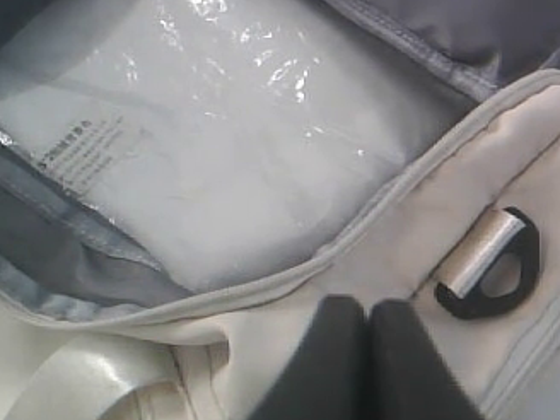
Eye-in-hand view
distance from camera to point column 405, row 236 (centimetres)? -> 32.7cm.
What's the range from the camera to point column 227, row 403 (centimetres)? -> 29.5cm.
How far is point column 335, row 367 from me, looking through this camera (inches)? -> 3.8in.
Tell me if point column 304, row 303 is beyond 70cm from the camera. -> No.
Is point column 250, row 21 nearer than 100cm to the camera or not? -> Yes.
